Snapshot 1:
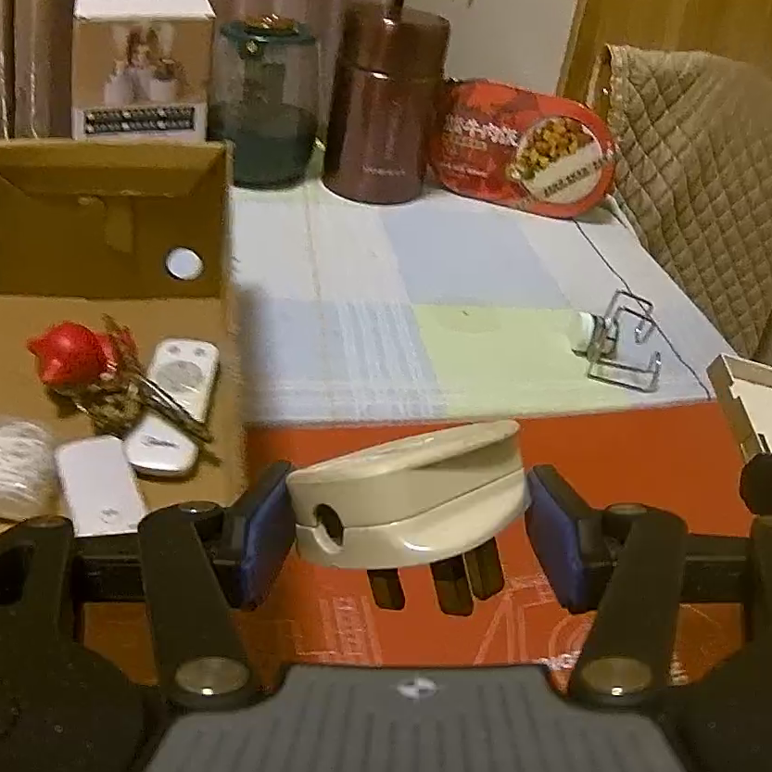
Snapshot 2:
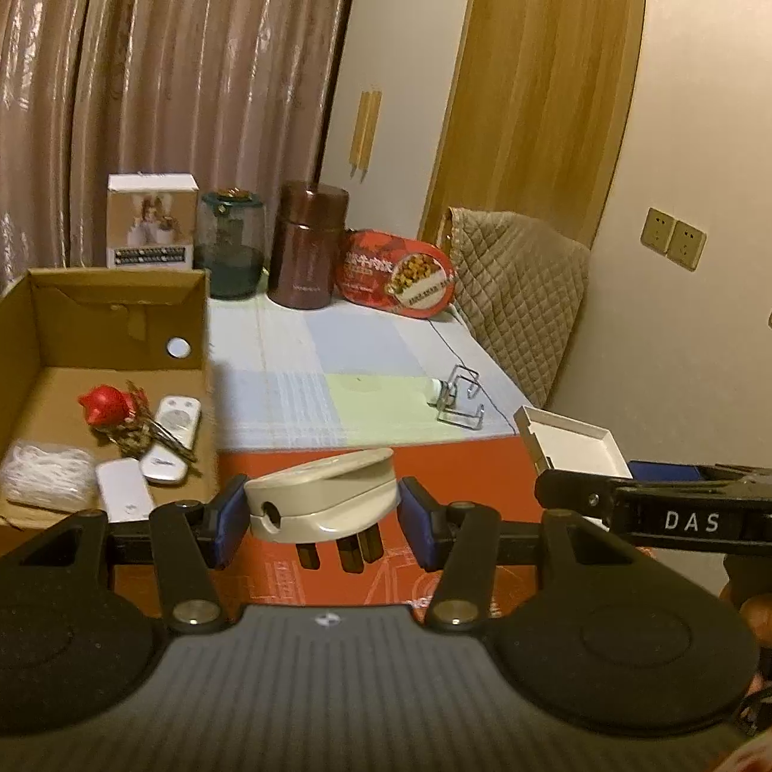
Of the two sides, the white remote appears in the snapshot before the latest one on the left.
